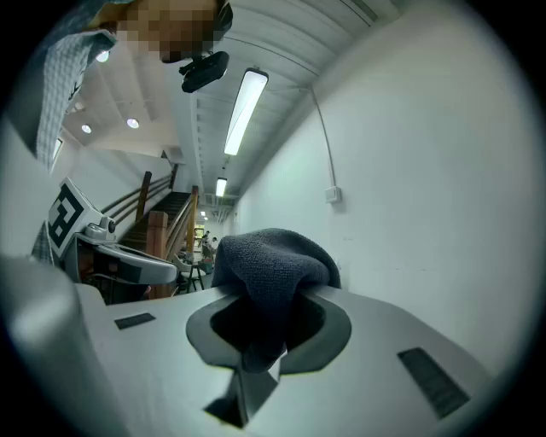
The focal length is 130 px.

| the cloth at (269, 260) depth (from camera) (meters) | 0.08 |
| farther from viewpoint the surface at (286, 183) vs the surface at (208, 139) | surface at (208, 139) |
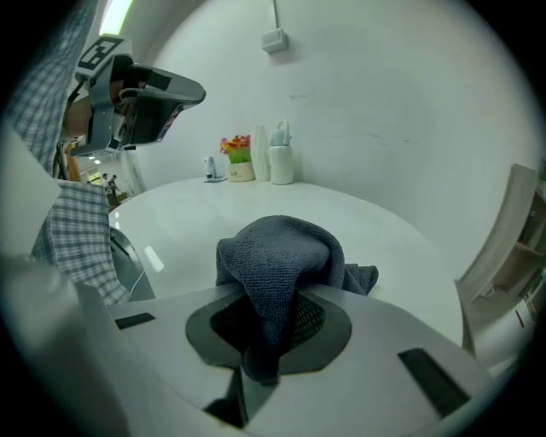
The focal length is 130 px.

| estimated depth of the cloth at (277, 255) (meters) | 0.08 |
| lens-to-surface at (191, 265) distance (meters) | 0.16 |
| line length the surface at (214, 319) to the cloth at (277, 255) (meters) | 0.05 |
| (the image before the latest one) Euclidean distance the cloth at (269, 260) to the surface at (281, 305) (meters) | 0.03 |
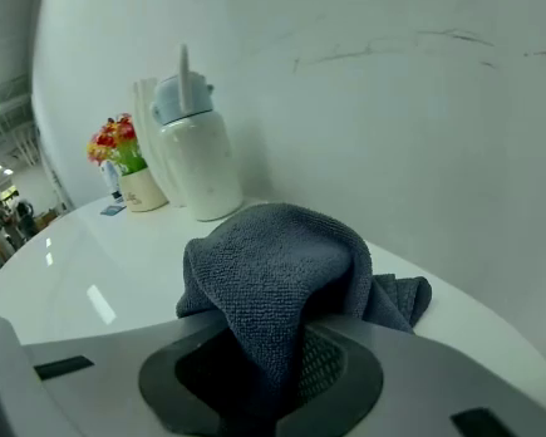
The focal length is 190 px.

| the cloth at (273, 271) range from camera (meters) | 0.08 |
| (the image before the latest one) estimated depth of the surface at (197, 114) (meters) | 0.59 |
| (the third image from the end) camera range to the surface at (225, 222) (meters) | 4.53 |
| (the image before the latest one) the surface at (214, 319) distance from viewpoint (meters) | 0.05 |
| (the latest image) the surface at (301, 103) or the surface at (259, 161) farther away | surface at (259, 161) |
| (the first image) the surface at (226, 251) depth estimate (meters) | 0.09 |
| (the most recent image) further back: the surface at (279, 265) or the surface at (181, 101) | surface at (181, 101) |
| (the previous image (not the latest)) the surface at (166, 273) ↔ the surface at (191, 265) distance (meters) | 0.04 |
